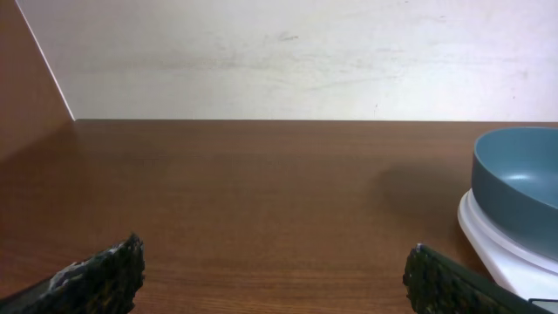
1. To aim at the white scale located at (524, 270), where should the TCP go, across and up or down? (Unit: centimetres)
22.1 centimetres right; 13.1 centimetres down.
2. What lateral offset do the fingertips have to make up to be aligned with the bowl located at (512, 162)? (Unit: centimetres)
27.4 centimetres right.
3. Is the gripper going to be short of the bowl located at (512, 162) even after moving 10 centimetres in the direction it points? (Y/N)
Y.
4. What distance separates the white scale located at (524, 270) from the camera? (Unit: centimetres)
25.3 centimetres.
